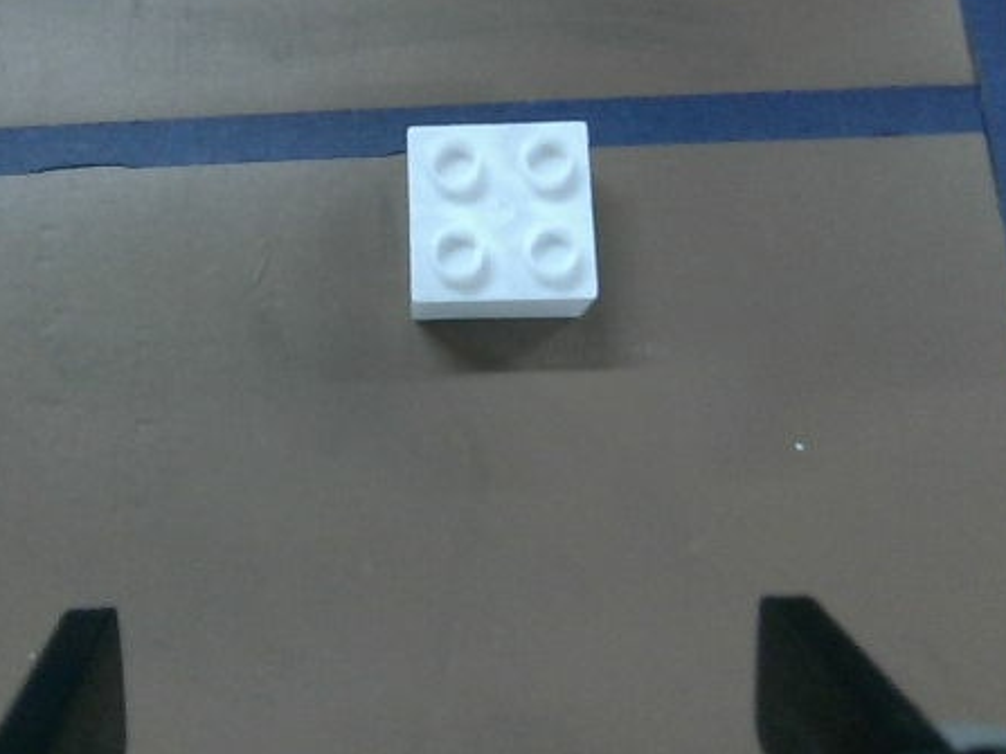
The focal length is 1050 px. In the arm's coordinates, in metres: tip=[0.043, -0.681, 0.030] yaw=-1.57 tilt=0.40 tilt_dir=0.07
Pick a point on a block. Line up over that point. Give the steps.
Block: at (503, 223)
Where the gripper would land: (428, 619)
Offset right in the picture ≈ 0.015 m
Offset up in the picture ≈ 0.066 m
Picture right, in the arm's axes = (cos(yaw), sin(yaw)) = (cos(-1.57), sin(-1.57)) = (0.001, -1.000)
Picture up, in the arm's axes = (-sin(yaw), cos(yaw)) = (1.000, 0.001)
Move = offset right · picture right + offset up · picture up = 0.015 · (0.001, -1.000) + 0.066 · (1.000, 0.001) = (0.066, -0.015) m
Goal = tip + move = (0.043, -0.681) + (0.066, -0.015) = (0.109, -0.696) m
Length of the move = √(0.066² + (-0.015)²) = 0.068 m
Already lined up (within 0.02 m)? 0.068 ≥ 0.02, so no
